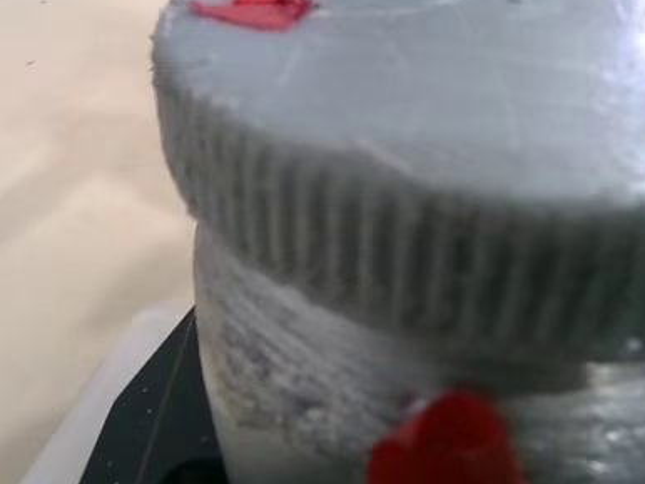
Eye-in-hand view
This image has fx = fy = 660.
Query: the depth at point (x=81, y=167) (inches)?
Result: Approximately 12.5 inches.
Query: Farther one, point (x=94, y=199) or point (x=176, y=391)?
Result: Point (x=94, y=199).
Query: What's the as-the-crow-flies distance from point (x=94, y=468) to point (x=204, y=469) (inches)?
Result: Approximately 0.4 inches.
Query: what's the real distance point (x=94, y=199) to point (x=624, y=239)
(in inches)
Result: Approximately 11.1 inches.
